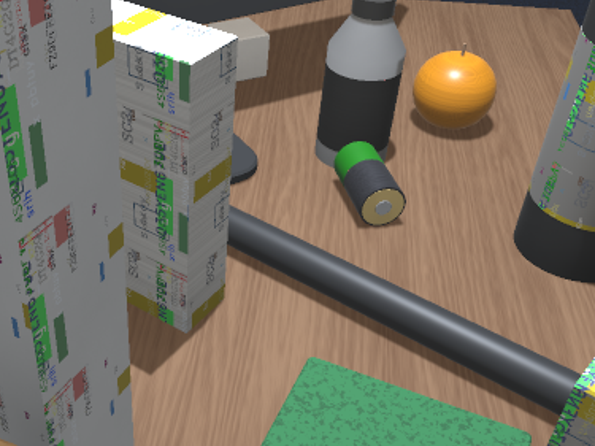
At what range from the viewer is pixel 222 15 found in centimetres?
62.1

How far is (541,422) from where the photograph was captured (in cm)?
45.4

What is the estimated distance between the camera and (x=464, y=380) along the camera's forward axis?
1.552 feet

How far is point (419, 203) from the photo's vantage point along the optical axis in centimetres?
61.2

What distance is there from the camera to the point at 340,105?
24.05 inches

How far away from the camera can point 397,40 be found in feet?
1.956

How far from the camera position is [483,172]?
0.655 meters

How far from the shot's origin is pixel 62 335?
0.890ft
